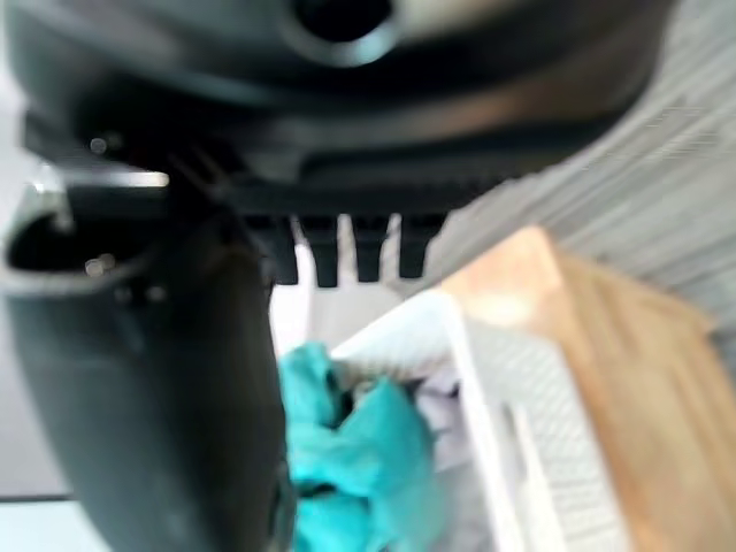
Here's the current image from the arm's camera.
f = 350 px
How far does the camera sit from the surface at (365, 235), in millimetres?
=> It's about 105 millimetres away.
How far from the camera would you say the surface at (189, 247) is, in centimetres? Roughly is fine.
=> The camera is 6 centimetres from the surface at (189, 247).
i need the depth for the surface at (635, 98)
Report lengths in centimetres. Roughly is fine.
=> It's roughly 6 centimetres from the lens.
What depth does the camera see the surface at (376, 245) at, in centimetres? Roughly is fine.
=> Around 11 centimetres.
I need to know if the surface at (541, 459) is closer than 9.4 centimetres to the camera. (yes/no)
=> no
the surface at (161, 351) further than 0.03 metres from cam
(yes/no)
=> yes
